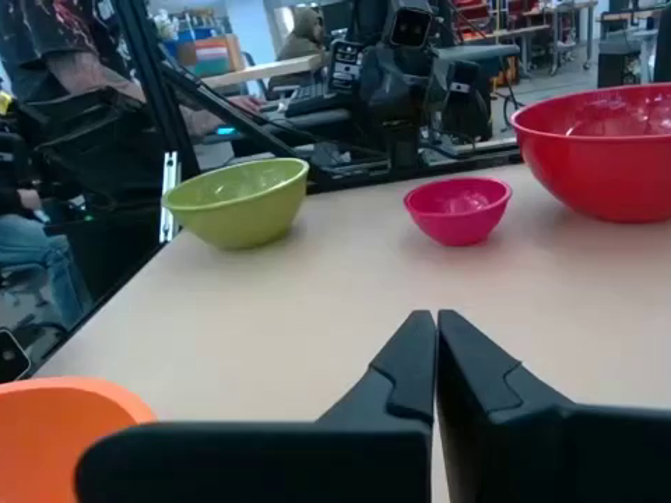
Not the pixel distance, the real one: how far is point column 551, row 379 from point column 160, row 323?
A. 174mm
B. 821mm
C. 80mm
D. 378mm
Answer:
D
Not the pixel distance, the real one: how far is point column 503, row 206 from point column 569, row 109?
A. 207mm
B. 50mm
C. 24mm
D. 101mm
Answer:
A
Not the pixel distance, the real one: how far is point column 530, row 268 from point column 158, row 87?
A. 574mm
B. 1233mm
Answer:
A
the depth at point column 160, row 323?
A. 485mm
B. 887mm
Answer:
A
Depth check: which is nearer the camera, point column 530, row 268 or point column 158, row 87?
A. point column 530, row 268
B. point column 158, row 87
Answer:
A
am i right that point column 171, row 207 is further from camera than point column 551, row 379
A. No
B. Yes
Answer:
B
